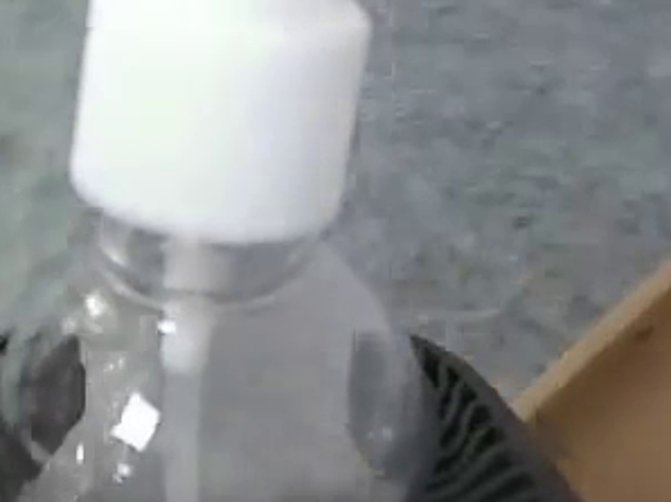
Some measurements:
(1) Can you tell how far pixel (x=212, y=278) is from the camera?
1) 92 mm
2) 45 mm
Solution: 1) 92 mm
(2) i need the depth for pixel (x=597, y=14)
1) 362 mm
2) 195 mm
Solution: 1) 362 mm
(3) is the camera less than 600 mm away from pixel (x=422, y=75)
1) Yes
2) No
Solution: 1) Yes
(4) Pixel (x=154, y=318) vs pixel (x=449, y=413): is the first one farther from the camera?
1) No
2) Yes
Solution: 1) No
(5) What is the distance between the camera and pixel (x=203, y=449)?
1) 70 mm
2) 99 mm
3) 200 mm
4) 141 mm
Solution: 2) 99 mm
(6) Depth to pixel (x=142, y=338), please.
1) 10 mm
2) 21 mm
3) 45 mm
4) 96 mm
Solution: 4) 96 mm
